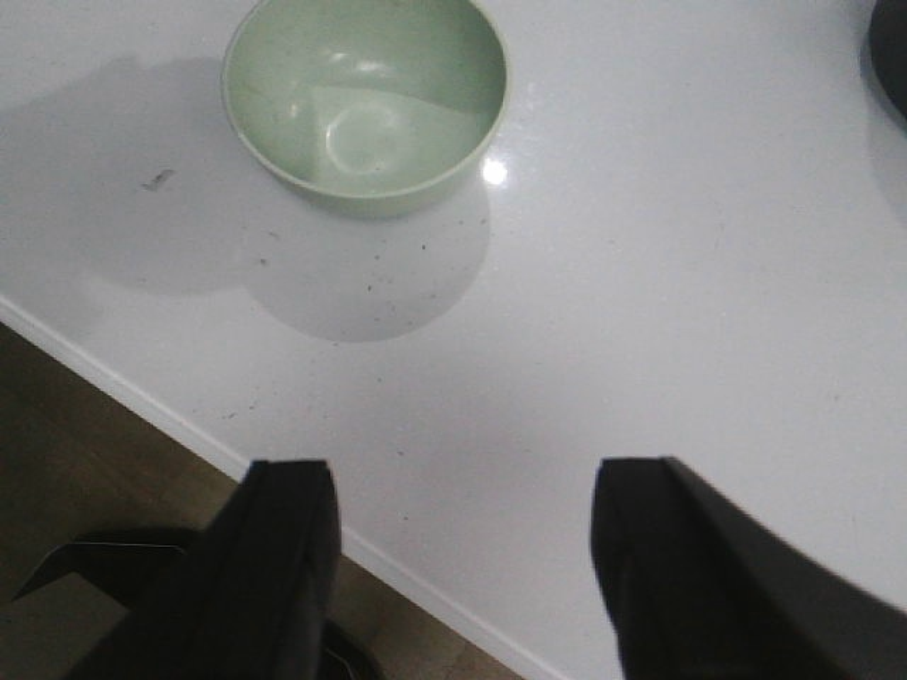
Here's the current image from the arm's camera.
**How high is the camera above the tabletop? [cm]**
32.3 cm

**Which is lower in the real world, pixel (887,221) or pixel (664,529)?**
Pixel (887,221)

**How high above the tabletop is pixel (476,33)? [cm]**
4.8 cm

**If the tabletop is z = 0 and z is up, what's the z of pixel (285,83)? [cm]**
2.6 cm

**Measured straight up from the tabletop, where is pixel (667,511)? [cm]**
22.8 cm

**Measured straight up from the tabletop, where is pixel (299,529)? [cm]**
22.7 cm

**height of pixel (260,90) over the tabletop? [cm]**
3.8 cm

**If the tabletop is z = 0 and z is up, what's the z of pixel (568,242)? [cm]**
0.0 cm

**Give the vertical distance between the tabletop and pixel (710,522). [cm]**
23.4 cm

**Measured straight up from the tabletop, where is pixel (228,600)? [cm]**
23.5 cm

